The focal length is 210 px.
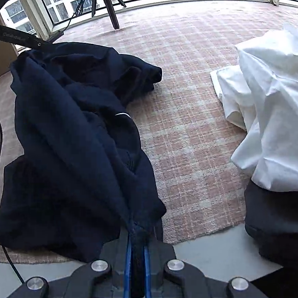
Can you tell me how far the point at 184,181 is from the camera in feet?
0.92

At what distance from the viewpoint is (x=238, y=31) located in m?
0.49

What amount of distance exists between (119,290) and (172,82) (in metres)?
0.38

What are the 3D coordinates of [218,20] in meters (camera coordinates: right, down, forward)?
(0.219, -0.405, 0.539)

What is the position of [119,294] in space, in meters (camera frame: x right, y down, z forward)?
(-0.010, 0.053, 0.062)

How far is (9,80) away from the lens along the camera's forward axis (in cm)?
51.7

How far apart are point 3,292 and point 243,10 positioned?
1014 millimetres

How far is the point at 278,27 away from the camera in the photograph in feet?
1.68

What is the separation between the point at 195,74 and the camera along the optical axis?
1.322 ft

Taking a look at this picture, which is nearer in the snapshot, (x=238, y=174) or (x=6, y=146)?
(x=238, y=174)

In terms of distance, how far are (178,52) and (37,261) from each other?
19.53 inches

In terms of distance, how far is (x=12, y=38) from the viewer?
8.97 inches

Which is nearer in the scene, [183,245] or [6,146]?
[183,245]

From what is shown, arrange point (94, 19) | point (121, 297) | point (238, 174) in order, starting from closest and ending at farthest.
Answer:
point (121, 297) < point (238, 174) < point (94, 19)

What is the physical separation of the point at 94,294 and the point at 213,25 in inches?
25.88

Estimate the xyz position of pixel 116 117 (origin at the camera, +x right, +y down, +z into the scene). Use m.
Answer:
(-0.039, -0.038, 0.248)

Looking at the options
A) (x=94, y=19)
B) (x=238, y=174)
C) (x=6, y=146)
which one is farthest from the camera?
(x=94, y=19)

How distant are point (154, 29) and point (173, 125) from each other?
36.6 cm

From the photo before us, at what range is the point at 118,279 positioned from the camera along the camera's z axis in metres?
0.07

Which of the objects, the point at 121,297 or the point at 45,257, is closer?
the point at 121,297

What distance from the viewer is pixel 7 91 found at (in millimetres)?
483

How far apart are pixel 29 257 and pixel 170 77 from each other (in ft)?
1.33

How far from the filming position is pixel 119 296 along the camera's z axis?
61mm
